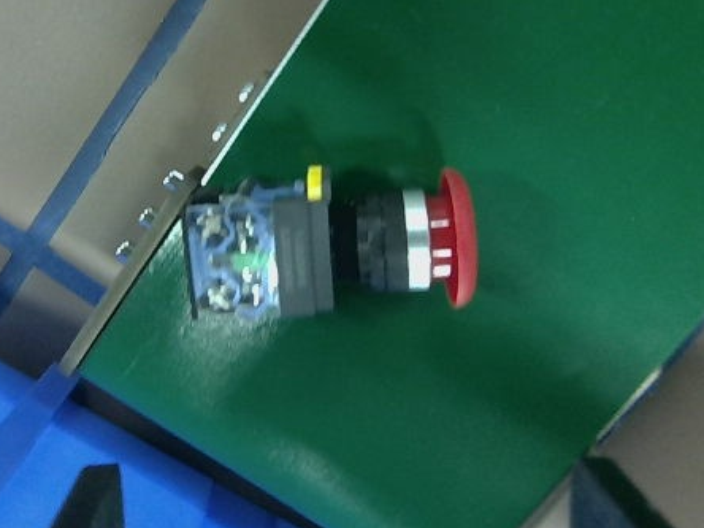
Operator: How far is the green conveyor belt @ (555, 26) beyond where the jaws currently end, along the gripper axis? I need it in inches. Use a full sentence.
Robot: Along the tool axis, the green conveyor belt @ (555, 26) sits beyond the tool tip by 2.4 in.
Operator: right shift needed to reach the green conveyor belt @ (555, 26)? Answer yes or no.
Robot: yes
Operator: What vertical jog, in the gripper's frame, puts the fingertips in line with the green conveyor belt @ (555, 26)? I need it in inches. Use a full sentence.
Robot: The TCP, moving up or down in gripper coordinates to center on the green conveyor belt @ (555, 26), needs to go 4.1 in up.
